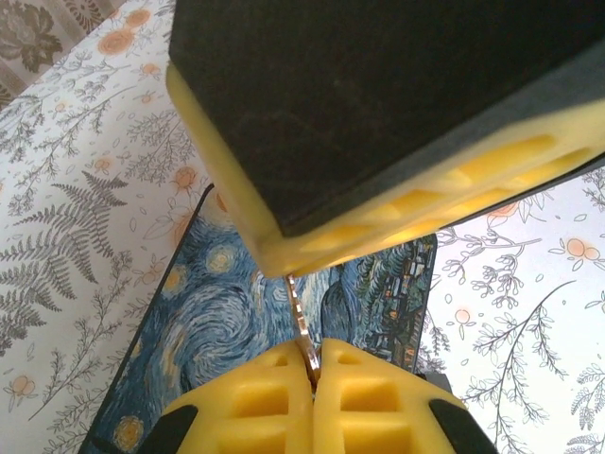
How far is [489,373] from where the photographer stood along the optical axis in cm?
22.0

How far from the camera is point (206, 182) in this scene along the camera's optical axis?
302 millimetres

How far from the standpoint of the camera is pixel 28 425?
233 millimetres

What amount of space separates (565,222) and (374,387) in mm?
253

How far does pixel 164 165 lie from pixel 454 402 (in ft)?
0.994

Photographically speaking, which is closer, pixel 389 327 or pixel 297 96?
pixel 297 96

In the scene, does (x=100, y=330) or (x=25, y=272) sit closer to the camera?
(x=100, y=330)

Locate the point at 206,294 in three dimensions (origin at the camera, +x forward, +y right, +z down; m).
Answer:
(0.180, -0.049, 0.033)

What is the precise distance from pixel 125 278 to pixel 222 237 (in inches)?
4.88

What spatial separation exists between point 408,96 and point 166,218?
0.288 metres

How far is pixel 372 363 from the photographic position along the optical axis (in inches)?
3.09

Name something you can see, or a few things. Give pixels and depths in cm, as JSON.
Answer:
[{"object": "blue swirl-print rectangular mat", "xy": [208, 322], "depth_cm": 17.4}, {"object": "floral-patterned table", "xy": [76, 189], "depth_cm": 31.3}]

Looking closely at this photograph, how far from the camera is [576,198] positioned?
26.3 cm

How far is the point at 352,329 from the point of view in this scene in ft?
0.546

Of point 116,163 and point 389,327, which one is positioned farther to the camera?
point 116,163

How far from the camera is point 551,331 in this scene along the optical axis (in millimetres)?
226

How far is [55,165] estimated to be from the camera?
32.8cm

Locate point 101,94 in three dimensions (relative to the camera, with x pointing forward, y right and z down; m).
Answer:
(0.363, -0.203, -0.133)
